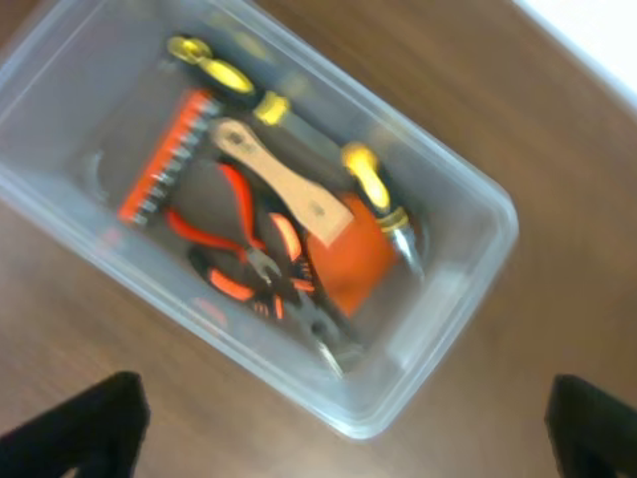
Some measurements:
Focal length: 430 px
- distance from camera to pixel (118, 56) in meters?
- 0.344 m.
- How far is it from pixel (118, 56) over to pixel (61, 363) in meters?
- 0.245 m.
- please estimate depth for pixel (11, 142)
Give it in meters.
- 0.306 m.
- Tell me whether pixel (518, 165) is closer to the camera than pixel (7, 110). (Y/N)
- N.
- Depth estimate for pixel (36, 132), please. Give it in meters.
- 0.328 m.
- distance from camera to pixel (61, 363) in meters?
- 0.352 m.
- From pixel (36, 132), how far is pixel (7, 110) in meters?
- 0.040 m.
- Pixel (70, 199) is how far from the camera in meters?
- 0.363 m.
